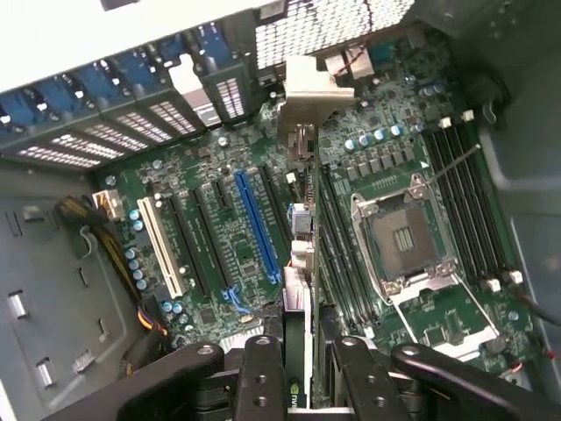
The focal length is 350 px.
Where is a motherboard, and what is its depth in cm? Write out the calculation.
Position in the image: (414, 243)
Edge pixels: (162, 313), (491, 189)
Size in pixels = √((491 − 162)² + (313 − 189)²) = 352 px
Physical size ≈ 30.5 cm
Depth = focal length × physical size ÷ size in pixels = 350 × 30.5 ÷ 352 = 30.3 cm
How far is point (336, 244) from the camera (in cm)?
29.5
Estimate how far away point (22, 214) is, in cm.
20.1
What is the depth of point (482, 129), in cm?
29.4
